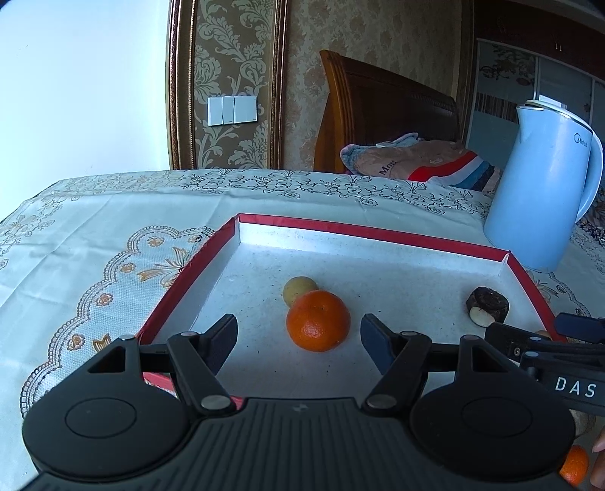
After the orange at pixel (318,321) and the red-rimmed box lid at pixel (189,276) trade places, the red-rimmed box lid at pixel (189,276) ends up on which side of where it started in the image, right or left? right
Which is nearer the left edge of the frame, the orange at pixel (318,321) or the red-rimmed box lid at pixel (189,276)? the red-rimmed box lid
